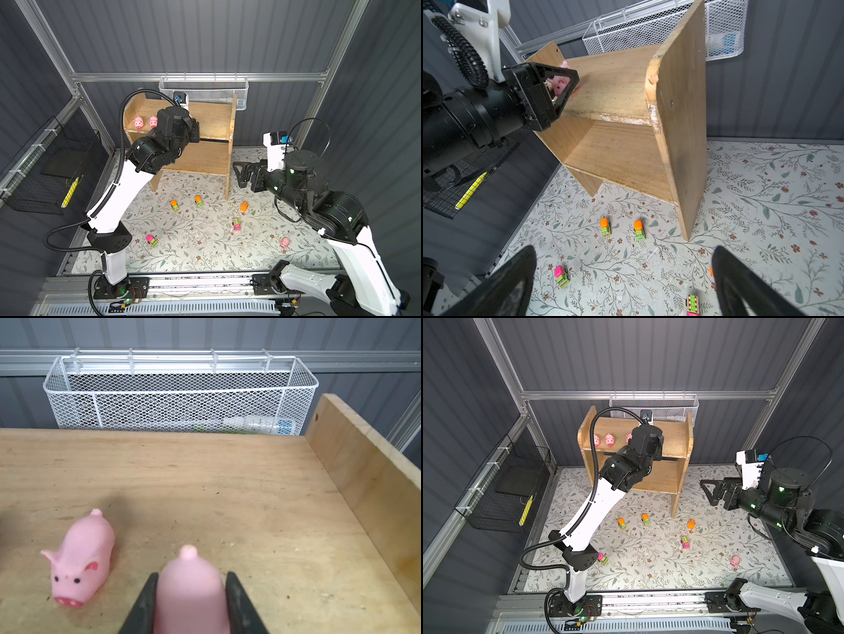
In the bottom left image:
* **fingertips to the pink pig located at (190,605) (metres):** 0.019
